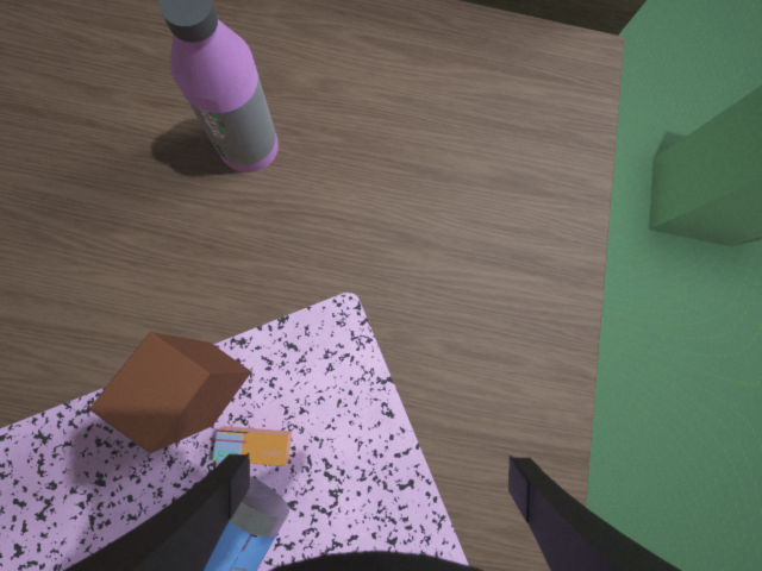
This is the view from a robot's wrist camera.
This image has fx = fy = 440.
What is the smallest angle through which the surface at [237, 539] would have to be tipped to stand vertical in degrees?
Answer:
77
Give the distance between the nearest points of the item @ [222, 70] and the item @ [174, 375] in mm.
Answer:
162
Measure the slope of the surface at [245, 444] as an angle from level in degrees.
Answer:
0
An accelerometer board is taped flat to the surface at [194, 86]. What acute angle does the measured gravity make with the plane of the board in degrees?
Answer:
25
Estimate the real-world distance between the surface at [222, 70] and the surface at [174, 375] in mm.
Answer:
199
